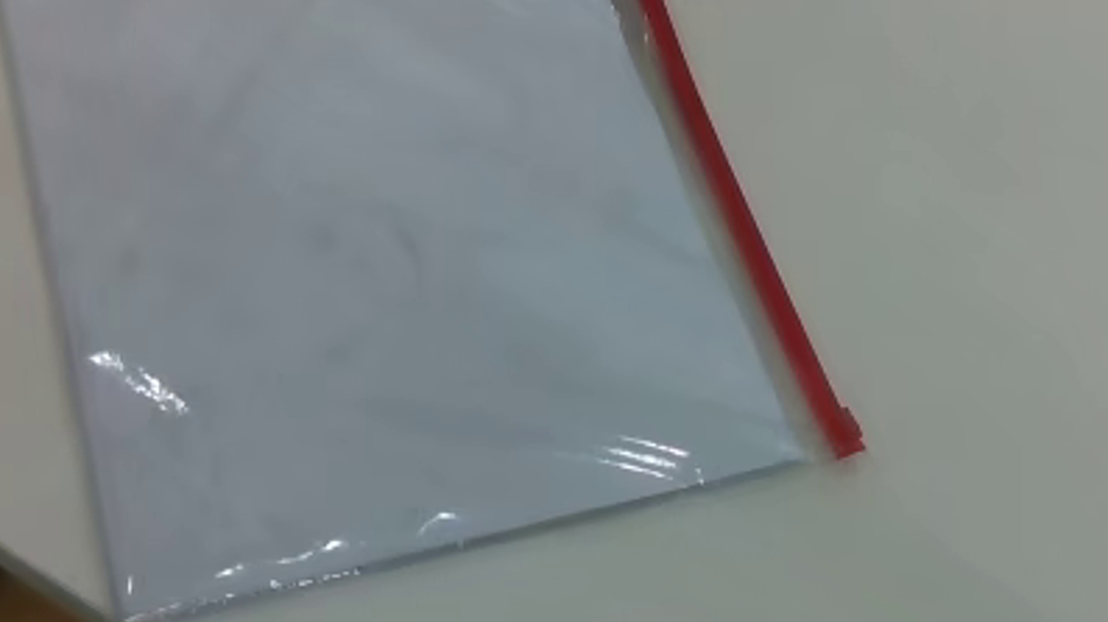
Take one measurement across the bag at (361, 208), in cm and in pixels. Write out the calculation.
Physical span ≈ 22.5 cm
Opposite edges: (47, 272), (687, 143)
Span in pixels = √((687 − 47)² + (272 − 143)²) = 653 px
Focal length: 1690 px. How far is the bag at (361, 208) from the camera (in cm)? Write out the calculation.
Distance from the camera = focal length × physical span / span in pixels = 1690 × 22.5 / 653 = 58.2 cm
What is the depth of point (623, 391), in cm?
56.1
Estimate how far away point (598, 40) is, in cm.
63.8
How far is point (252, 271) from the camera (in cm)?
57.5
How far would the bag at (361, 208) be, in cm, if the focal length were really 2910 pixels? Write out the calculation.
Distance from the camera = focal length × physical span / span in pixels = 2910 × 22.5 / 653 = 100.3 cm
